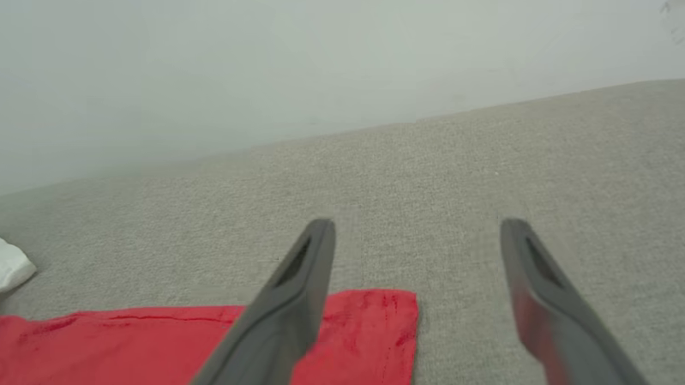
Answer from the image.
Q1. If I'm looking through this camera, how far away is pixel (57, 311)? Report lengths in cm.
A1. Approximately 29.4 centimetres.

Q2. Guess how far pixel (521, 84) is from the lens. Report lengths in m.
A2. Roughly 0.518 metres from the viewpoint.

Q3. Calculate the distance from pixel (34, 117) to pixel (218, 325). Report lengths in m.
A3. Roughly 0.561 metres in a straight line.

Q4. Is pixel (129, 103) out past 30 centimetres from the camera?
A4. Yes.

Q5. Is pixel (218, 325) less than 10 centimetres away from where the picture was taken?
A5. No.

